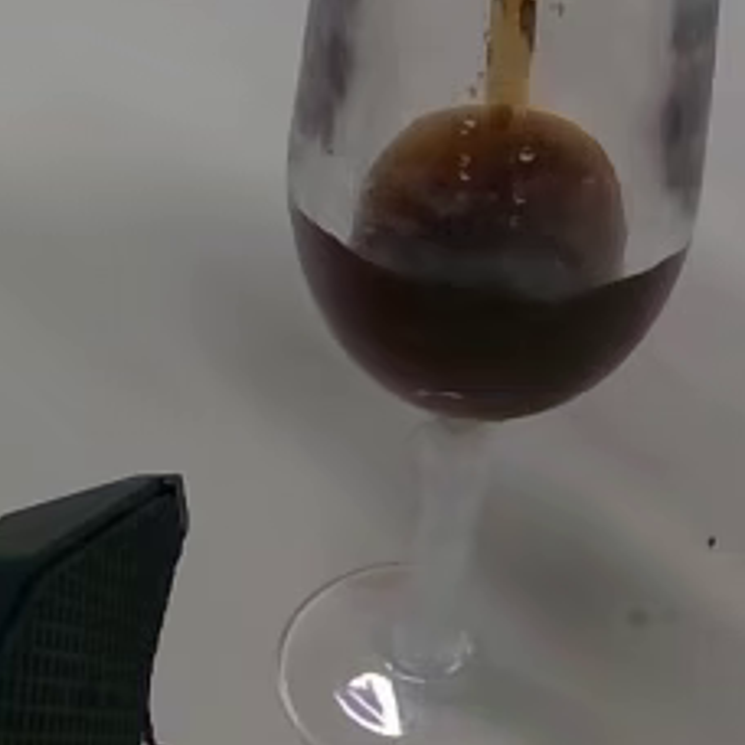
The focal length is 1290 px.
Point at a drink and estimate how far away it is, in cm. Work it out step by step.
Location: (478, 292)
Edges: (358, 361), (614, 174)
Span in the image = √((614 - 358)² + (361 - 174)²) = 317 px
Actual span ≈ 5.3 cm
Distance from the camera = focal length · actual span / span in the image = 1290 · 5.3 / 317 = 21.6 cm
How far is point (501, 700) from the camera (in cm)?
29.0
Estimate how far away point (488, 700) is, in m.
0.29
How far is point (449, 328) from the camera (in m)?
0.20
